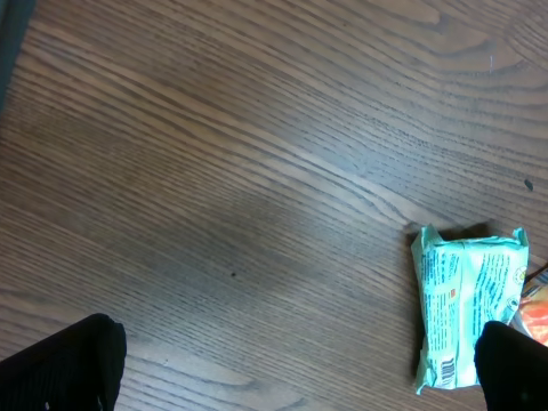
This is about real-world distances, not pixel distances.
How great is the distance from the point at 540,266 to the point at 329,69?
213mm

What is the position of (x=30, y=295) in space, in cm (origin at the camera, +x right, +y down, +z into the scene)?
(-16.2, 6.0, 25.6)

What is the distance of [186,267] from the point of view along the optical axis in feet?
0.839

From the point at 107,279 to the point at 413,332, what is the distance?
21.9 cm

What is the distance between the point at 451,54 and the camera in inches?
9.60

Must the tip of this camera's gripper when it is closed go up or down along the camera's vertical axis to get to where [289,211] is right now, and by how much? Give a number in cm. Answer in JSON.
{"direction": "up", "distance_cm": 3.0}

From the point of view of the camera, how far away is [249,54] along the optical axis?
9.48 inches

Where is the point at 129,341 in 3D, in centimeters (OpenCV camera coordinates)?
(-9.9, 9.4, 26.1)

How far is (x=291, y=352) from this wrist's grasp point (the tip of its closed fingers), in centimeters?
18.4

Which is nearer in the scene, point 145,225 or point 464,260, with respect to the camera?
point 464,260

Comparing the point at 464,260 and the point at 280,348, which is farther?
the point at 280,348

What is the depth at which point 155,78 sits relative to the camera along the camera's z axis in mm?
241

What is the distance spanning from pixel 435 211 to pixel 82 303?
251 mm

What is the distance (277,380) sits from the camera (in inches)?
10.51

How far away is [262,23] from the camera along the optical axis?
9.40 inches

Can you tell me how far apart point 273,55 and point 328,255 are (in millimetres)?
139

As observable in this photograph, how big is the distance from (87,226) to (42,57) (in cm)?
10.9

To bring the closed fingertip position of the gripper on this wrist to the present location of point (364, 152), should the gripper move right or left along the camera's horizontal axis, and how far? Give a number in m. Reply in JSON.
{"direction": "right", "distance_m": 0.057}

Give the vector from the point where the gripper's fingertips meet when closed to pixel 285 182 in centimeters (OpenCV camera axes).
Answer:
(0.3, -5.0, 15.6)

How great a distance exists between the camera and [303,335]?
26.3cm

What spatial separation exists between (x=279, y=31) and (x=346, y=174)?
10.3 centimetres

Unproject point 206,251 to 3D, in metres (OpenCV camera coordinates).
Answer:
(-0.046, 0.031, 0.255)

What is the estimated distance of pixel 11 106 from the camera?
0.241m

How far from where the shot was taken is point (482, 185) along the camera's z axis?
255 mm
